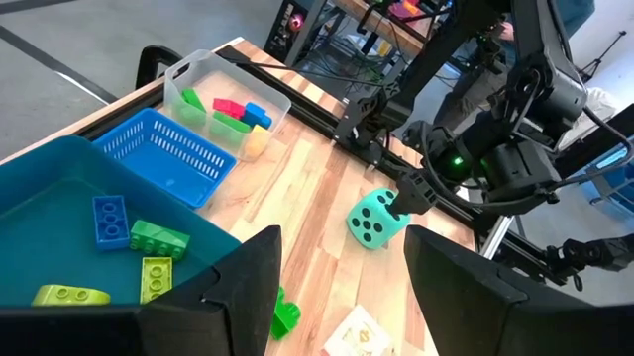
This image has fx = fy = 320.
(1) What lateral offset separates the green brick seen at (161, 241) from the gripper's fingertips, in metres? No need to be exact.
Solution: left 0.20 m
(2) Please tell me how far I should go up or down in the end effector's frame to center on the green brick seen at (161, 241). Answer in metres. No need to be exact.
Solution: down 0.14 m
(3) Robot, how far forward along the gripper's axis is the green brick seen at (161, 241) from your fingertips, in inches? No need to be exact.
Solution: roughly 9 in
